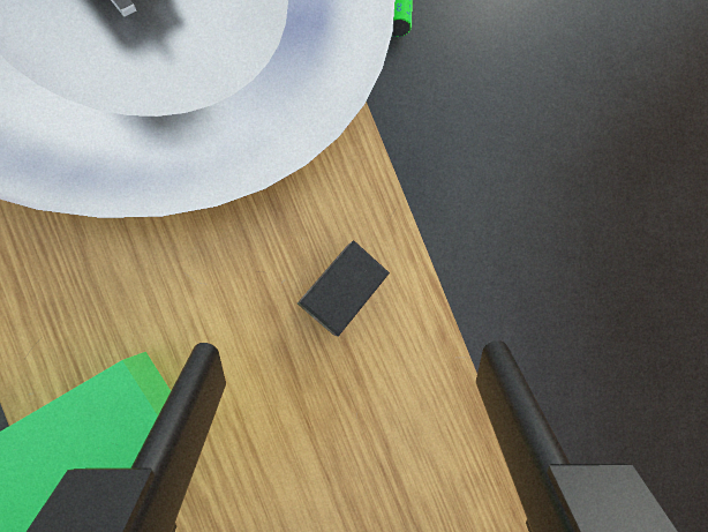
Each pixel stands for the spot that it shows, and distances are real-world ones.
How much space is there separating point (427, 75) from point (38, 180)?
200 mm

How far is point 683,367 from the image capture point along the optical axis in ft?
0.806

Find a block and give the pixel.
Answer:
[344,289]

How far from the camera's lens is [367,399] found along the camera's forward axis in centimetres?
19.3

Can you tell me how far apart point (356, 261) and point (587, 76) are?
212 millimetres

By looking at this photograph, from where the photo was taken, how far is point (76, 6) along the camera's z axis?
0.177 metres

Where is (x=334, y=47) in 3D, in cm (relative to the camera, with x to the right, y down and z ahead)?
(-1.0, -11.3, 19.6)

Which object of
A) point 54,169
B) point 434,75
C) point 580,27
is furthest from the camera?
point 580,27

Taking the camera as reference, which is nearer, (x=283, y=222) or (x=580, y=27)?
(x=283, y=222)

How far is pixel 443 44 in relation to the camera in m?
0.229

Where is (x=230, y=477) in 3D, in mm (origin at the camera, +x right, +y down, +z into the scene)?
(-57, 97, 173)

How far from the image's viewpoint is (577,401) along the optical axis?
22.3 cm

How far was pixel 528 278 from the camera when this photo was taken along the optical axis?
225 mm

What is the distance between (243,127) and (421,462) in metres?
0.191

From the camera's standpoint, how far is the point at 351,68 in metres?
0.191

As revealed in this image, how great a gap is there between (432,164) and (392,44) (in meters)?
0.074

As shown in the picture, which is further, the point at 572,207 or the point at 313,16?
the point at 572,207

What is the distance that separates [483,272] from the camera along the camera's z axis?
8.58 inches
